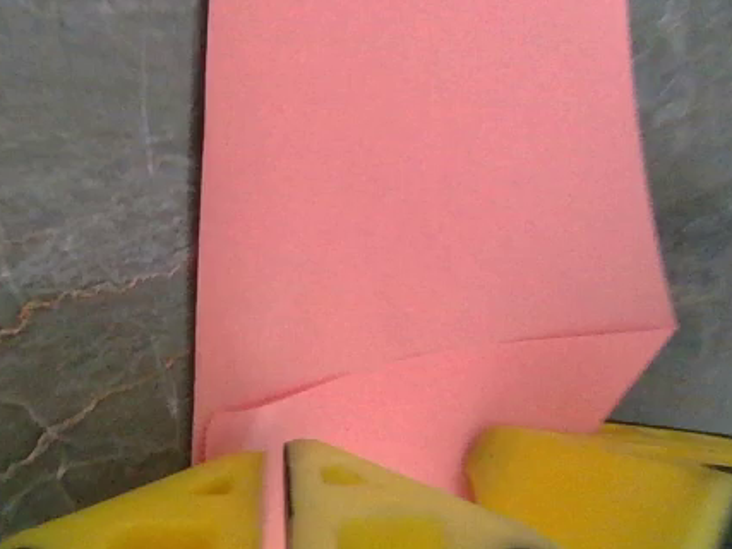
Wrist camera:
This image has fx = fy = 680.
[request] How far left/right, up/down and in/out from the fingertips is the paper @ (414,107) in m? Use signs: + is right and down and forward.
[reply] [+0.022, -0.042, +0.039]
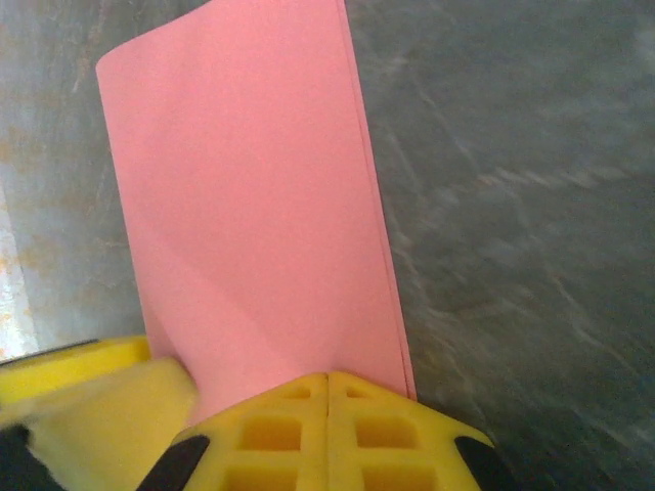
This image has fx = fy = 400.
[request] How far left/right, up/down and in/out from the fingertips is the sheet @ (256,205) in m? Positive means right and down and forward.
[reply] [-0.019, -0.038, +0.022]
